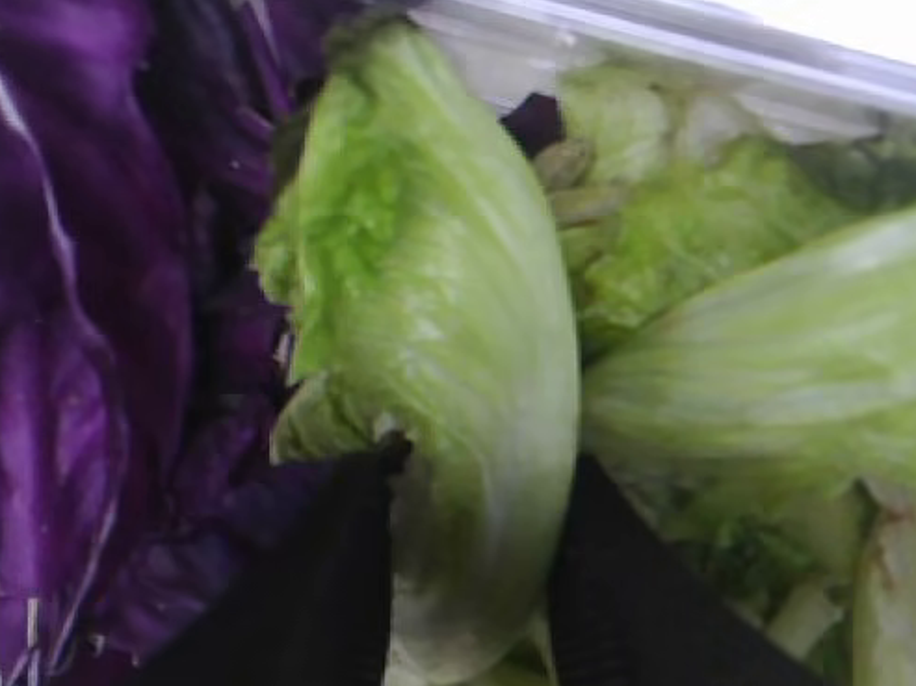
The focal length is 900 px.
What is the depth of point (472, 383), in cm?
10.3
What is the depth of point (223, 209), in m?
0.129
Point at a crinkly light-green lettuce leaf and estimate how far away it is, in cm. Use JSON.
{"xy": [430, 324], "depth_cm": 10.3}
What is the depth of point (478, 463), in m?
0.104
